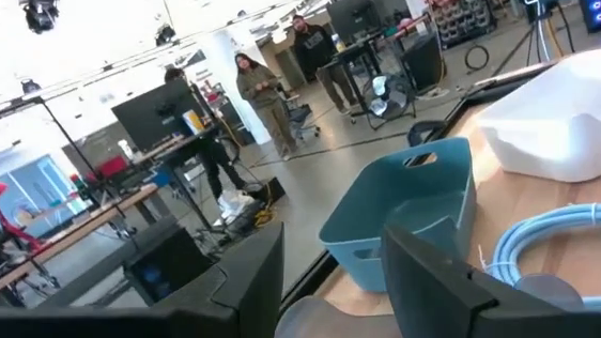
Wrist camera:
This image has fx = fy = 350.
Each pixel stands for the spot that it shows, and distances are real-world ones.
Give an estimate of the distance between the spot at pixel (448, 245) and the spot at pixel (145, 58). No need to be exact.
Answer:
5.2 metres
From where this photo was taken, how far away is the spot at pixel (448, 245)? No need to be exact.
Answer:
0.3 metres
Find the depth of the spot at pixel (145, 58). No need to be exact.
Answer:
4.7 metres
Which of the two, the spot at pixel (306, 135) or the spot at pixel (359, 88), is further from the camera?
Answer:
the spot at pixel (306, 135)
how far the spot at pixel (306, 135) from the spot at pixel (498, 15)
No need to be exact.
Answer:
3.2 metres
